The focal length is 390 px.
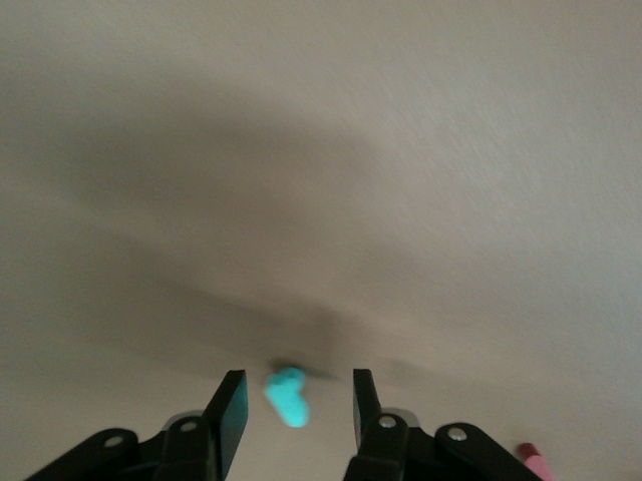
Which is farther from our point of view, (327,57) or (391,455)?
(327,57)

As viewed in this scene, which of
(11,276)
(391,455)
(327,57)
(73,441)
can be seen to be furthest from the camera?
(73,441)

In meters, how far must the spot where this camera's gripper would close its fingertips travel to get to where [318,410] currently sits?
0.030

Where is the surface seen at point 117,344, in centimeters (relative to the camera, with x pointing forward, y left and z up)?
(17.5, 9.4, -4.5)

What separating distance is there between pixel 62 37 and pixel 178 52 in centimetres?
4.2

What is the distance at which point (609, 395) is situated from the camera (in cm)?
18.9

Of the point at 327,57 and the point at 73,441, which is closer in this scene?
the point at 327,57

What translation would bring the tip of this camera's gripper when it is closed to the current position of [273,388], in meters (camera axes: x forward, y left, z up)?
(0.012, 0.013, -0.003)

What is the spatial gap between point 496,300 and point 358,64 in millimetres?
116

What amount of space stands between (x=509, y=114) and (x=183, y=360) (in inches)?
6.87

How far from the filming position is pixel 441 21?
141mm

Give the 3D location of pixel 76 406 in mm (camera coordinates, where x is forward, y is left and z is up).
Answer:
(184, 118, -77)

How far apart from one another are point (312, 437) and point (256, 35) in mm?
181

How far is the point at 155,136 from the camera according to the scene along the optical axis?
5.94 inches

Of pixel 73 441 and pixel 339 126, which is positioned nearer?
pixel 339 126

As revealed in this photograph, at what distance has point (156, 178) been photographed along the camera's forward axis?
15.5 centimetres

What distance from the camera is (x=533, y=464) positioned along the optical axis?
7.51 inches

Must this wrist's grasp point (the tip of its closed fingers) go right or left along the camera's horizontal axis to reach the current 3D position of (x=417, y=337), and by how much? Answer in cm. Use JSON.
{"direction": "right", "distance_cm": 5.3}

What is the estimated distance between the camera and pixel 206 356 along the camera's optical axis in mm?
178

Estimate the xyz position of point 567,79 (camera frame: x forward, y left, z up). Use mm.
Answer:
(148, -93, 64)

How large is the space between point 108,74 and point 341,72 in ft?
0.286

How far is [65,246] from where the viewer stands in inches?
6.38

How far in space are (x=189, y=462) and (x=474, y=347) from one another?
135mm

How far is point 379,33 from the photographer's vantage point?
142mm

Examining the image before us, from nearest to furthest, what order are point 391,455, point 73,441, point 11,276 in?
1. point 391,455
2. point 11,276
3. point 73,441

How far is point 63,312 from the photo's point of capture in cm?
17.0

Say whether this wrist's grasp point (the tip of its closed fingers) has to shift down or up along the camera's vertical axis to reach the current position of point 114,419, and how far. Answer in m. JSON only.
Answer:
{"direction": "down", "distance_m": 0.022}
